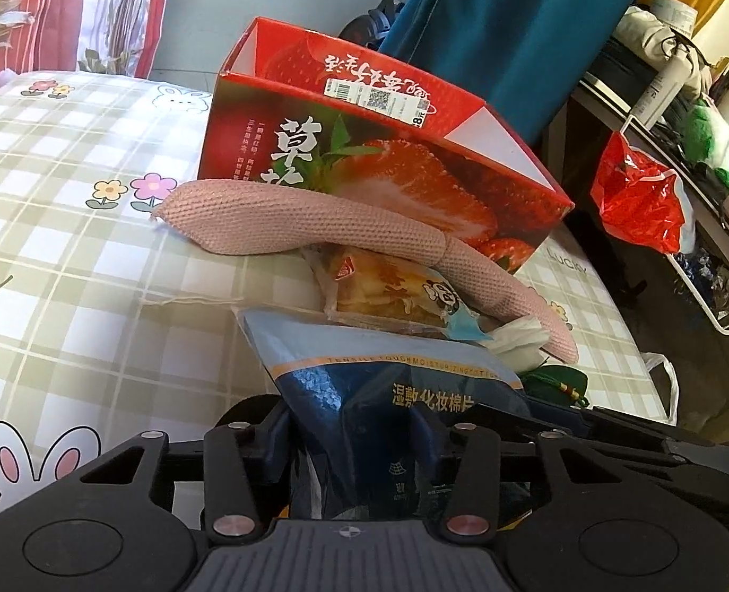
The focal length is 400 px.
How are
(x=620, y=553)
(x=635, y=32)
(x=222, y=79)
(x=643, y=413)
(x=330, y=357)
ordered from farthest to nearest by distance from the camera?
(x=635, y=32) > (x=643, y=413) > (x=222, y=79) > (x=330, y=357) > (x=620, y=553)

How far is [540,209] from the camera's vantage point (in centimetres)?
30.9

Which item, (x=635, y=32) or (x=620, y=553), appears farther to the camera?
(x=635, y=32)

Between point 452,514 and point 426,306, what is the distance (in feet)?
0.59

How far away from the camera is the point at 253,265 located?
0.28 m

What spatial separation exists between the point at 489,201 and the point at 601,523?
0.911 feet

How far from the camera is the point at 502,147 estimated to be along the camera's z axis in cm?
40.1

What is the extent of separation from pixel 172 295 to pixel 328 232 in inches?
4.35

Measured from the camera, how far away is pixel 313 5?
1.54 meters

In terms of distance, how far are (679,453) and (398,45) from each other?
0.54 meters

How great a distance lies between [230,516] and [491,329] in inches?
11.33

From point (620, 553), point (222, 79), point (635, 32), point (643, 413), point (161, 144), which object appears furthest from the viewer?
point (635, 32)

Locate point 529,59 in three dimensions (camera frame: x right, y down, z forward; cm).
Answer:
(23.3, -33.5, 45.2)

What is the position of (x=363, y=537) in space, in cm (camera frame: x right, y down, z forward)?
(0.0, 3.9, 5.5)

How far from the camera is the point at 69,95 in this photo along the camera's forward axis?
32.9 cm

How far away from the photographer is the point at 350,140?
0.25 metres

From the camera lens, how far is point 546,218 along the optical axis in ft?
1.04

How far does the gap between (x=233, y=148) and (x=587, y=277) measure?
0.53m

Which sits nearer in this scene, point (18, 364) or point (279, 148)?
point (18, 364)

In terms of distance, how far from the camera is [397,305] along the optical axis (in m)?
0.24

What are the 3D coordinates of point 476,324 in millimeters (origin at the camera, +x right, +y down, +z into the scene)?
(72, 18, 250)

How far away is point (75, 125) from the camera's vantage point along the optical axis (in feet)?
0.98

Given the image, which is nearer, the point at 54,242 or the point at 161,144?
the point at 54,242
